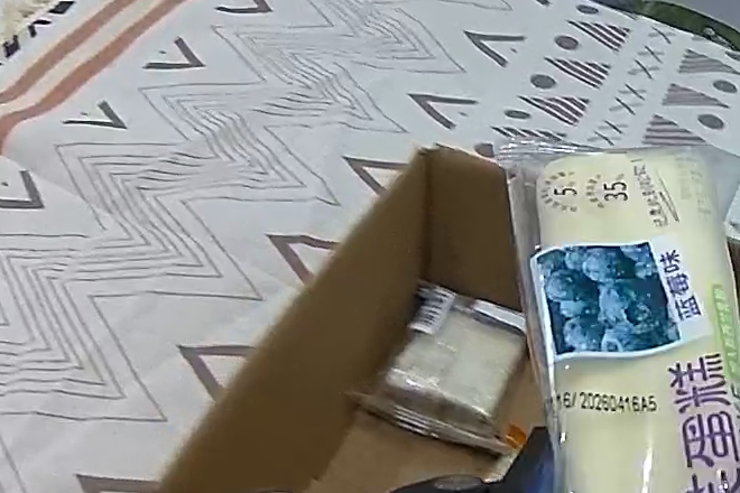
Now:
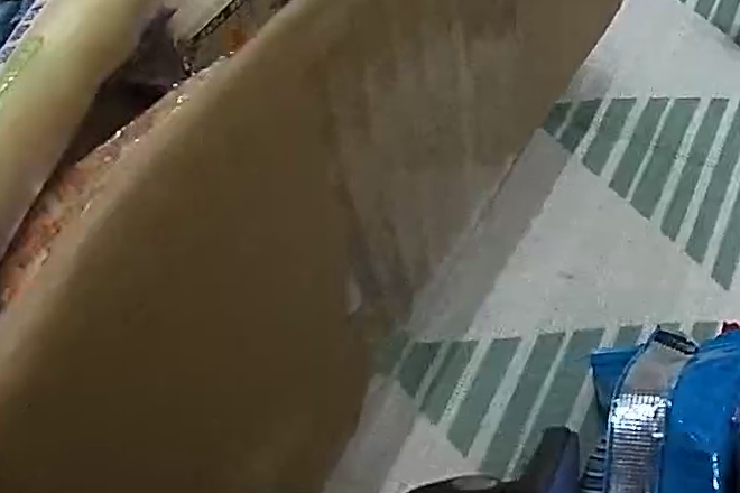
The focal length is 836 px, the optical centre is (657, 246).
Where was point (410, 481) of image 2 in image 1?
out of view
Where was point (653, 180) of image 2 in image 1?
out of view
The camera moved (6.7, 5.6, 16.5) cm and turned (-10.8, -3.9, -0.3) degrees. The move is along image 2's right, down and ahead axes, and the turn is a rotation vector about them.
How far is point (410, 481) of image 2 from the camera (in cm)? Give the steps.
In image 1: out of view, so can't triangulate
Depth ≈ 15.7 cm
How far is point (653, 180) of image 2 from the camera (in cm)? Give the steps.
In image 1: out of view, so can't triangulate
Depth ≈ 21.8 cm
